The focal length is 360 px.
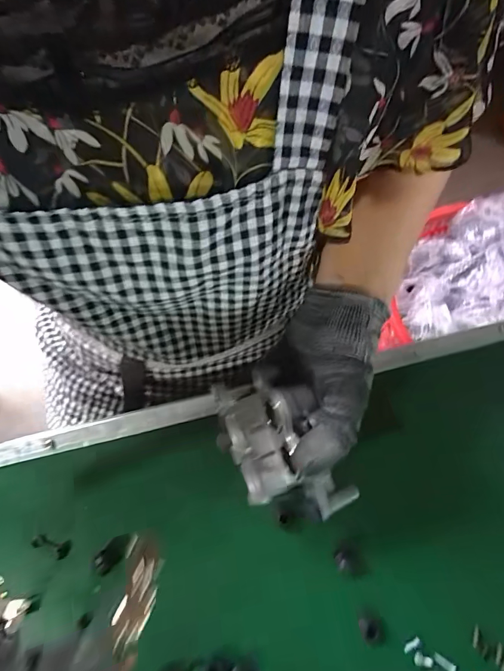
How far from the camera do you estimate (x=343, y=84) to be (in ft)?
0.518

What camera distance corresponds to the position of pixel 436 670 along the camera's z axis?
26.8 cm

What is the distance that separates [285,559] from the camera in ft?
1.060

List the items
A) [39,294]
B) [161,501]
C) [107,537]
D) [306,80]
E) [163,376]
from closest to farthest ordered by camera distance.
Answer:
[306,80], [39,294], [107,537], [161,501], [163,376]

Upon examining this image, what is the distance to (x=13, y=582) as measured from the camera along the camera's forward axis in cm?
29.0

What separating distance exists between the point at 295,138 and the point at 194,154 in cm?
5.0

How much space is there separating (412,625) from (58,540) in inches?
11.69

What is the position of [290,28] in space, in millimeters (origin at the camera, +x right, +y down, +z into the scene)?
(15, -123, 146)

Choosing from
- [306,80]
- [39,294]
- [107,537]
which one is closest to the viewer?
[306,80]

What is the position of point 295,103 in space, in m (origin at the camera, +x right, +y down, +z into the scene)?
(0.020, -0.106, 0.165)

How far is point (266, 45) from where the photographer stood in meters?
0.150

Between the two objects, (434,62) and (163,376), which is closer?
(434,62)

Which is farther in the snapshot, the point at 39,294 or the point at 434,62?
the point at 39,294

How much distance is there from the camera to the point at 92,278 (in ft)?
0.673

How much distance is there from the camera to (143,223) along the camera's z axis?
185 millimetres

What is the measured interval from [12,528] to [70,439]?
0.084m

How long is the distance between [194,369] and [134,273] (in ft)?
0.553

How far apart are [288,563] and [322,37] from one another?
37.4 centimetres

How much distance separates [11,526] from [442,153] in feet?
1.389

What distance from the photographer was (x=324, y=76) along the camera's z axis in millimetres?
157

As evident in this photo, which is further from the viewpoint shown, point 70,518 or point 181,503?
point 181,503

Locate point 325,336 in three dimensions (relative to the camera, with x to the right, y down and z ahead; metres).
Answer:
(0.047, 0.001, 0.231)

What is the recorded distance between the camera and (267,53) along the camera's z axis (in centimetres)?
15.3
